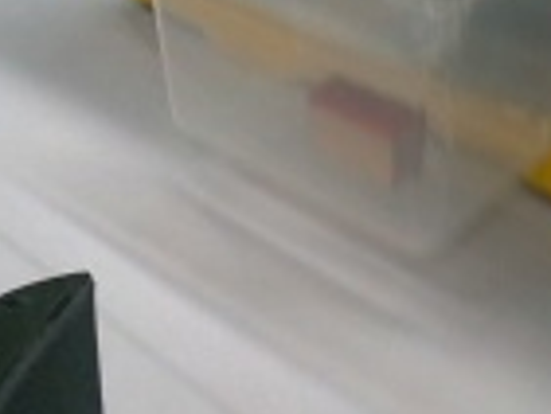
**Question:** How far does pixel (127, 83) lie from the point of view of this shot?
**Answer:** approx. 0.382 m

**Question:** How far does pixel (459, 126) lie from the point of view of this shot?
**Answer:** approx. 0.219 m

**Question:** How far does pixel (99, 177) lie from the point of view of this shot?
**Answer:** approx. 0.327 m

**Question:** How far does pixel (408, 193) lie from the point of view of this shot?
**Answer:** approx. 0.237 m

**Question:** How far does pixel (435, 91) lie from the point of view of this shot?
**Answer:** approx. 0.211 m

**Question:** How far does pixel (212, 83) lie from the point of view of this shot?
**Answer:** approx. 0.276 m

